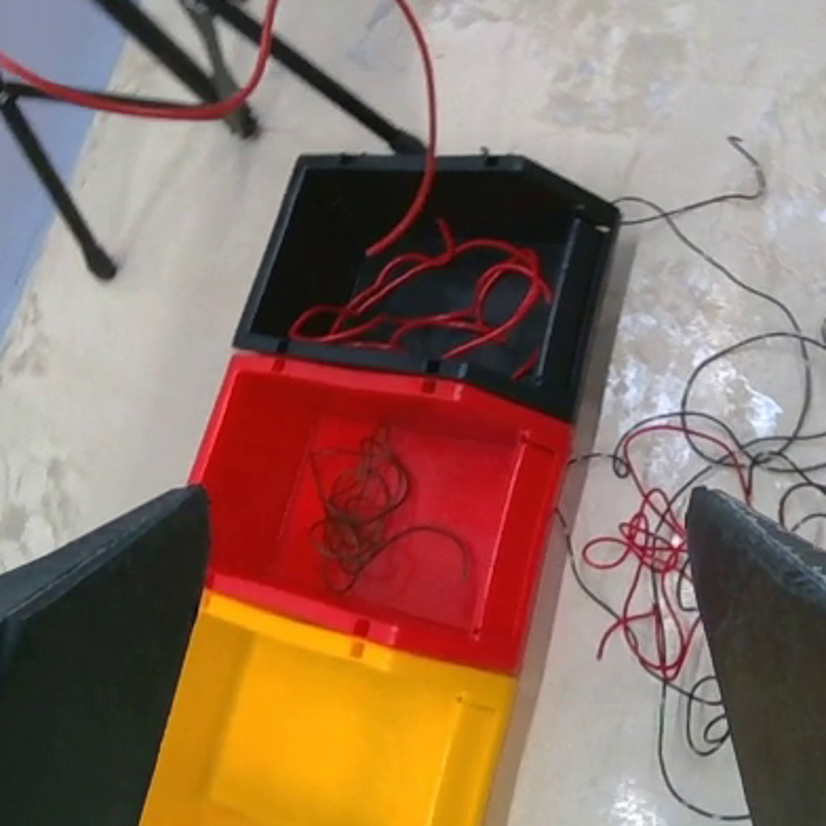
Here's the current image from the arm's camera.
Input: Does a forward move of 0.8m leave the gripper's fingertips short of the black bin near (342, 199)?
Output: nope
Input: As seen in the picture, which way should the gripper move horizontally to close the gap between itself and the yellow bin near (319, 751)?
Output: left
Input: Along the image's horizontal axis, which side of the jaws does the black bin near (342, 199) fall on?
Output: left
Input: Picture-wise, does getting the yellow bin near (319, 751) to the black bin near (342, 199) require moving it down or up?
Output: up
